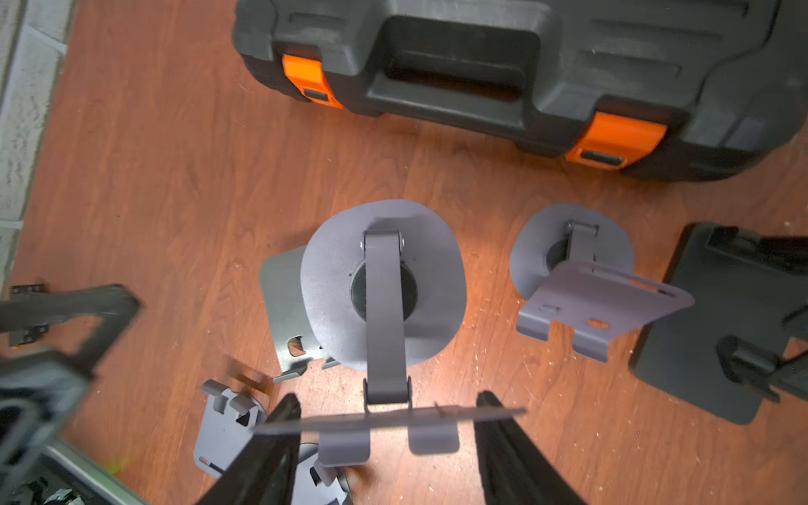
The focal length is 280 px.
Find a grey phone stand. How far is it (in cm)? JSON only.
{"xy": [579, 286], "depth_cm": 15.8}
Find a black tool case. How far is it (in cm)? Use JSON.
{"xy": [511, 69], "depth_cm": 19.8}
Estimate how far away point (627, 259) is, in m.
0.214
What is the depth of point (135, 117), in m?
0.344
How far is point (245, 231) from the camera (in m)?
0.299
